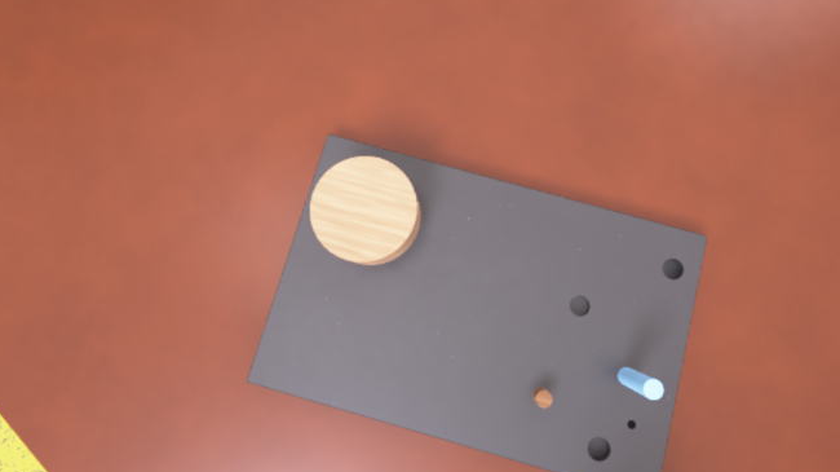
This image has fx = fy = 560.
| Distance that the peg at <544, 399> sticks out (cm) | 1.0 |
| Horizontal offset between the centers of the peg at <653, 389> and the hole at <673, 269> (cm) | 6.0 |
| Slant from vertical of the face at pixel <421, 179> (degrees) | 90 |
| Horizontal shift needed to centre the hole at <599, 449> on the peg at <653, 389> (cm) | 3.8 |
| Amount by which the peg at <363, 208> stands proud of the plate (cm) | 2.9 |
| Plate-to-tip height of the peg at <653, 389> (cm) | 4.0 |
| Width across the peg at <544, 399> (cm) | 0.8 |
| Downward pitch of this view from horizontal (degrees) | 83 |
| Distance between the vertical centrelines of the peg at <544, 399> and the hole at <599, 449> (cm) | 3.8 |
